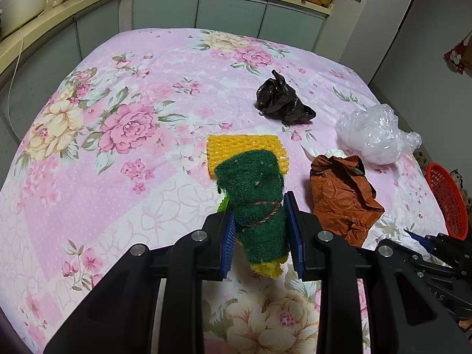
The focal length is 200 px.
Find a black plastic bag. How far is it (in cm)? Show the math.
Position in the image: (277, 100)
Endpoints: (262, 84), (297, 122)
Apparent span = √((297 − 262)² + (122 − 84)²) = 52 px
Actual span ≈ 6.9 cm
Distance from the camera = focal length × actual span ÷ apparent span = 200 × 6.9 ÷ 52 = 26.5 cm
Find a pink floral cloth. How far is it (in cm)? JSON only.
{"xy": [108, 171], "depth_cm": 15.8}
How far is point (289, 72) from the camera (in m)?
0.37
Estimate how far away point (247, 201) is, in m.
0.09
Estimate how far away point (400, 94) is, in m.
1.87
